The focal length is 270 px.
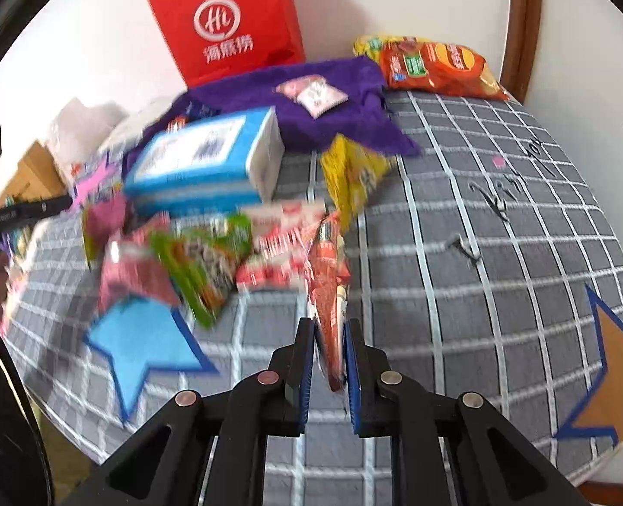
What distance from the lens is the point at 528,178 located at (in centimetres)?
20.0

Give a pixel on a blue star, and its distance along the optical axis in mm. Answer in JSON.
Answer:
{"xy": [138, 345], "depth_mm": 177}

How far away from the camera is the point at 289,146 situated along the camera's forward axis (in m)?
0.264

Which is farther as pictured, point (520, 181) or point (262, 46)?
point (262, 46)

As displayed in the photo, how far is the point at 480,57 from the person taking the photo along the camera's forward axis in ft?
0.862

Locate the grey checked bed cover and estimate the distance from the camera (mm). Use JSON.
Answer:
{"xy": [475, 310], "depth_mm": 148}

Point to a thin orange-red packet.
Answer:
(330, 293)

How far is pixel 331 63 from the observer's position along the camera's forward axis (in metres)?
0.343

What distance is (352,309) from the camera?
16.7 cm

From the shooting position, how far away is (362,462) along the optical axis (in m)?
0.118

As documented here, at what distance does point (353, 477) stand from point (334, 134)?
28.2cm

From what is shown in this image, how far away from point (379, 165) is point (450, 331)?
13.4cm

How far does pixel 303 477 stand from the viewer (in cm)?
11.8

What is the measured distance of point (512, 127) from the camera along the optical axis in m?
0.252

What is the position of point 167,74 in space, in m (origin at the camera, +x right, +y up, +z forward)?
(-0.356, 0.430, 0.464)

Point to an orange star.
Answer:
(618, 380)

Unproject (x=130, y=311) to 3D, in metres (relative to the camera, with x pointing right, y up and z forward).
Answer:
(-0.164, -0.051, 0.196)

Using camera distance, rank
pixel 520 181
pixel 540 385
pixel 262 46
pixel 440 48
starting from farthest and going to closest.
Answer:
pixel 262 46, pixel 440 48, pixel 520 181, pixel 540 385

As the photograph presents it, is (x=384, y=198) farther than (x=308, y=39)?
No

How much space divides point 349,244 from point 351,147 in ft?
0.236

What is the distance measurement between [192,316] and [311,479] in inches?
5.58
